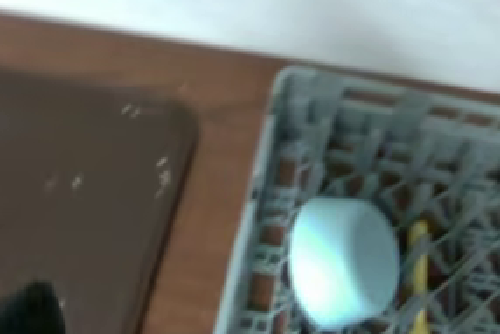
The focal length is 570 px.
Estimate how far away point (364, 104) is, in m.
0.621
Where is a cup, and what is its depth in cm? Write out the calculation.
Position in the image: (345, 264)
Edges: (344, 198), (344, 326)
Size in the image = 326 - 198 = 128 px
Physical size ~ 10.7 cm
Distance from the camera = focal length * physical size / size in the image = 570 * 10.7 / 128 = 47.6 cm
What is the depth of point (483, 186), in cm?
64.8
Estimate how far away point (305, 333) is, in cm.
52.6
